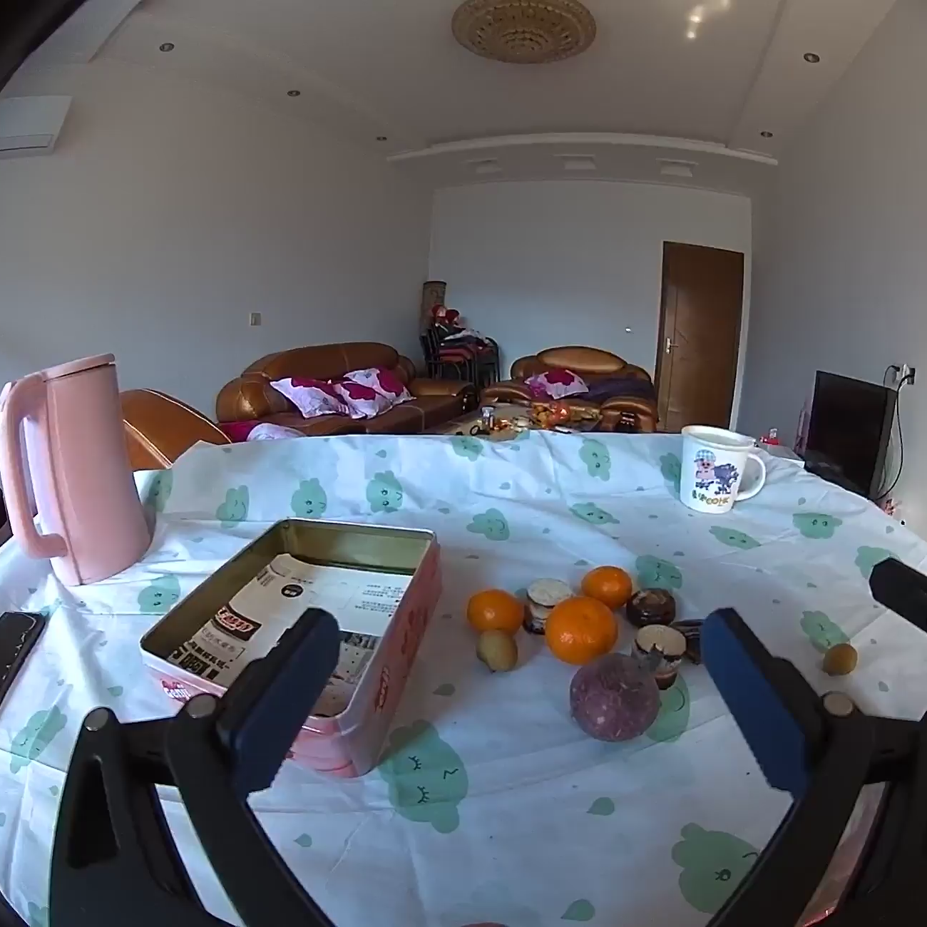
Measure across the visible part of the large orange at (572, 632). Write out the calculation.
Physical size: about 4.6 cm
Edge pixels: (547, 645), (613, 613)
Size in the image = sqrt((613 - 547)^2 + (645 - 613)^2) = 73 px
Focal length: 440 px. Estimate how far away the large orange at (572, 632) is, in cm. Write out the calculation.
Distance from the camera = focal length * physical size / size in the image = 440 * 4.6 / 73 = 27.7 cm
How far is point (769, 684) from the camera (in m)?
0.07
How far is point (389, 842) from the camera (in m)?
0.14
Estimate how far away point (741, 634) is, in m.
0.09
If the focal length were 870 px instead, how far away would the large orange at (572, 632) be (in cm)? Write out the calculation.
Distance from the camera = focal length * physical size / size in the image = 870 * 4.6 / 73 = 54.8 cm
